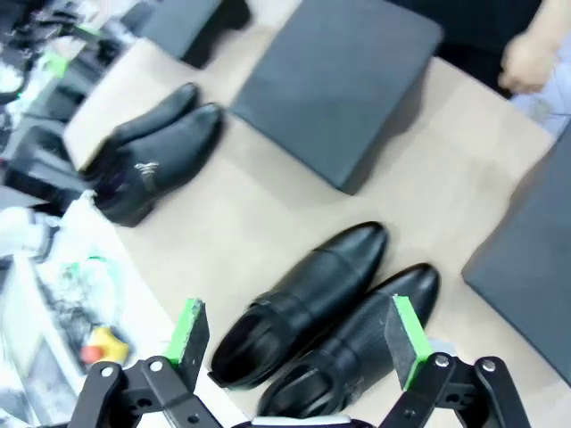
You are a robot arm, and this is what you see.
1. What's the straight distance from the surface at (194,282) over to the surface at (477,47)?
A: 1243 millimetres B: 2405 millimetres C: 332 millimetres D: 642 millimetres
D
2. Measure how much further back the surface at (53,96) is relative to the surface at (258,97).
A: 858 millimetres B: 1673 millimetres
A
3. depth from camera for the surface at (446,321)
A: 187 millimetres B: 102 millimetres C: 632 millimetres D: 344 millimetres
D
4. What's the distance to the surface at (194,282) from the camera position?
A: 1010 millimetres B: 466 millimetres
B
